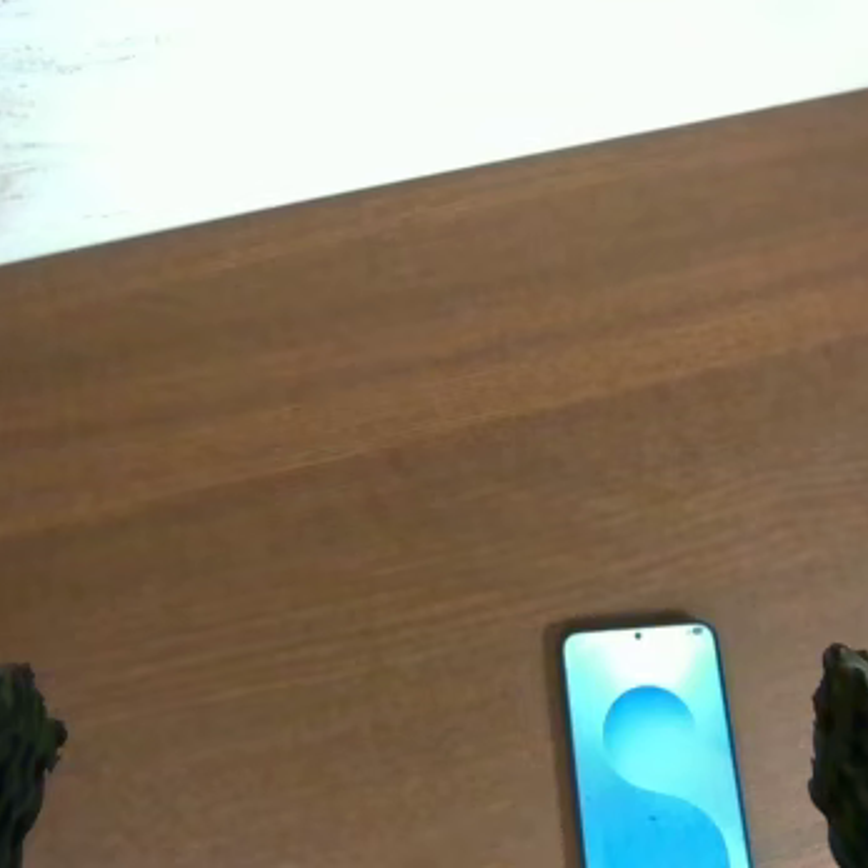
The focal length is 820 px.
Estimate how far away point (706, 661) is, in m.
0.383
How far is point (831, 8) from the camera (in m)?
0.409
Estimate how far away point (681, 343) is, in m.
0.436
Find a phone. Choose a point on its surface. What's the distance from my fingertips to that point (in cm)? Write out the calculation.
Where the fingertips would meet: at (428, 706), depth ≈ 9.5 cm
Phone: at (644, 671), depth ≈ 38.1 cm
Ahead = object depth − fingertip depth = 38.1 − 9.5 = 28.6 cm
Right of the fingertips ≈ 9.8 cm
Down from the fingertips ≈ 8.5 cm
Total distance = √(ahead² + right² + down²) = √(28.6² + 9.8² + 8.5²) = 31.4 cm
